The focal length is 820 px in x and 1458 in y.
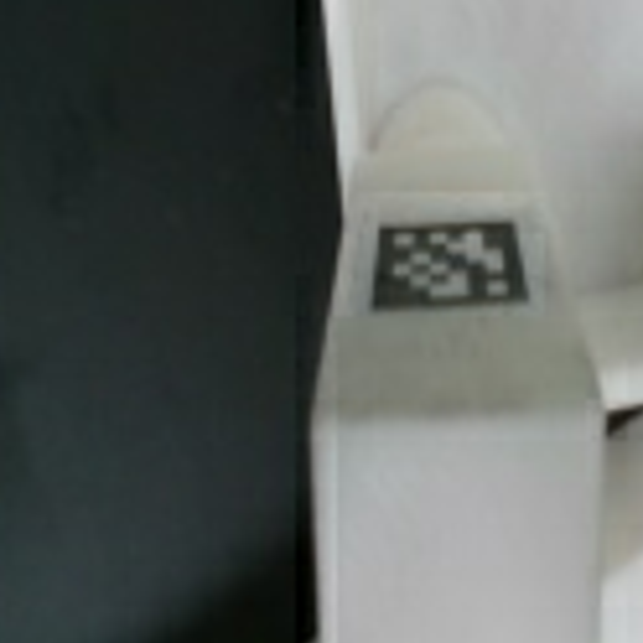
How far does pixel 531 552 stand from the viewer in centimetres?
8.5

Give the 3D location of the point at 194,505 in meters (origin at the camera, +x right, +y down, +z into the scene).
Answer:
(-0.028, 0.023, 0.192)

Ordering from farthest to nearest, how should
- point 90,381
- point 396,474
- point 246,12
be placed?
point 90,381
point 246,12
point 396,474

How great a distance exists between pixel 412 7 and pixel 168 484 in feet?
0.268

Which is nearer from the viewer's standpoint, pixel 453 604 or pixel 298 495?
pixel 453 604

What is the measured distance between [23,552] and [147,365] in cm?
4.0

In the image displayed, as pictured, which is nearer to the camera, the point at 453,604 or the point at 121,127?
the point at 453,604

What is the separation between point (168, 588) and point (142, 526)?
10mm

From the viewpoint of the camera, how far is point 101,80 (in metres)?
0.174

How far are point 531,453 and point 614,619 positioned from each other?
0.262 ft

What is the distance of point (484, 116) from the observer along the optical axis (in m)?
0.163

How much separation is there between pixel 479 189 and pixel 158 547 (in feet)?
0.328

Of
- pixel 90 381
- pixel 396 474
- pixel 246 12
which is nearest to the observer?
pixel 396 474

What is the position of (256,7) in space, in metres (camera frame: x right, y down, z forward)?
(-0.013, -0.036, 0.167)

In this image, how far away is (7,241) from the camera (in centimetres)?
18.4

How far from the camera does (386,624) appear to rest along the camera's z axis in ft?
0.291

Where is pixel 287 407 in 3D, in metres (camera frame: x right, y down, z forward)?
(-0.007, 0.011, 0.184)

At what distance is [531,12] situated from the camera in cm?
15.9

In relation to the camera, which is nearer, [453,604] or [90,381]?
[453,604]

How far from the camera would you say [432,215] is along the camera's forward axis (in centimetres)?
12.1

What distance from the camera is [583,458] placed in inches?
3.24

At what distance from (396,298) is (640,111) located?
0.083m

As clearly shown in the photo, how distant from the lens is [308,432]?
185 millimetres
